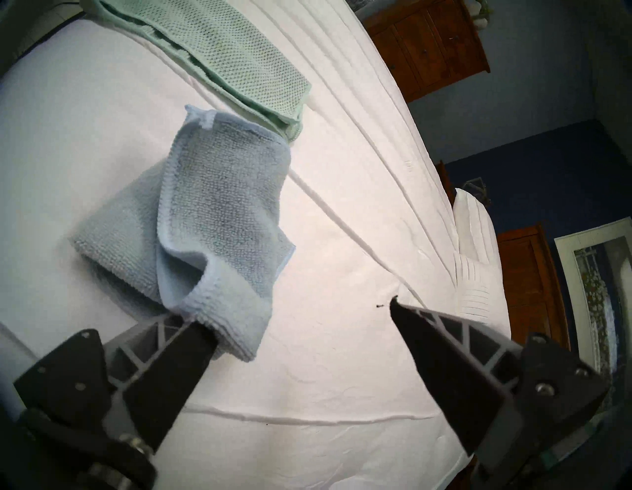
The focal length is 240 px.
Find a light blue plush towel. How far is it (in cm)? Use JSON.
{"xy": [189, 240], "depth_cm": 11.0}
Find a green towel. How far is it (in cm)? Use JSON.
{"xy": [207, 36], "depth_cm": 20.0}
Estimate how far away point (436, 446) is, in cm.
42.4
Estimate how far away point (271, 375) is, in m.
0.174
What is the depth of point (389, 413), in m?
0.295
